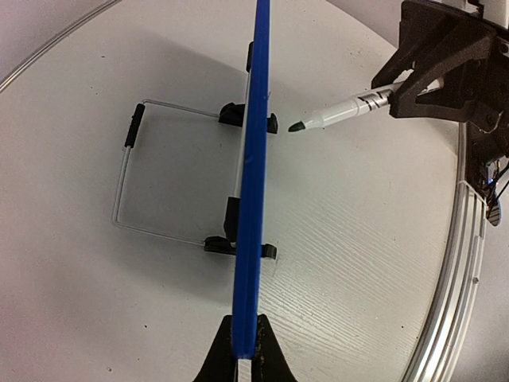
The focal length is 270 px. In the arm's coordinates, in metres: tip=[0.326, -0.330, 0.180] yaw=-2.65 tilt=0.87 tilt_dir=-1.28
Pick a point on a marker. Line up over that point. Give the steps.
Marker: pixel (375, 99)
Going straight down, the gripper lands at: (208, 305)
Offset right in the picture ≈ 0.056 m
Offset up in the picture ≈ 0.096 m
Picture right, in the arm's axes = (cos(yaw), sin(yaw)) = (cos(-2.65), sin(-2.65)) = (-0.882, -0.472)
Picture up, in the arm's axes = (-sin(yaw), cos(yaw)) = (0.472, -0.882)
Move = offset right · picture right + offset up · picture up = 0.056 · (-0.882, -0.472) + 0.096 · (0.472, -0.882) = (-0.004, -0.111) m
Goal = tip + move = (0.326, -0.330) + (-0.004, -0.111) = (0.322, -0.441) m
Distance to move = √((-0.004)² + (-0.111)²) = 0.111 m
Lined up to begin with (within 0.02 m)? 0.111 ≥ 0.02, so no
